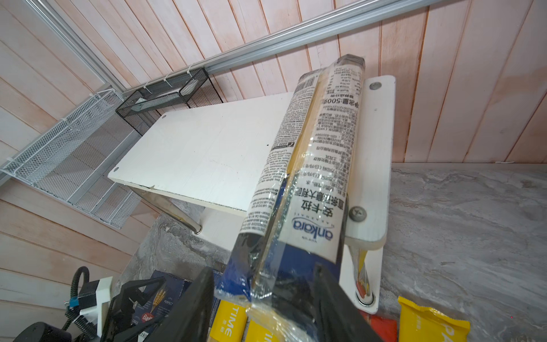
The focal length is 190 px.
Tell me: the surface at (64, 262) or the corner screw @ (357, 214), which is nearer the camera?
corner screw @ (357, 214)
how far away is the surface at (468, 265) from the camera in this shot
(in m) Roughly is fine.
0.36
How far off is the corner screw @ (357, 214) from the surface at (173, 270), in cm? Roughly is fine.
65
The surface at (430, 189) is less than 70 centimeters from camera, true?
Yes.
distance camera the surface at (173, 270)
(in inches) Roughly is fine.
24
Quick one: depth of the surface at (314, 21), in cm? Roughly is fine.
36
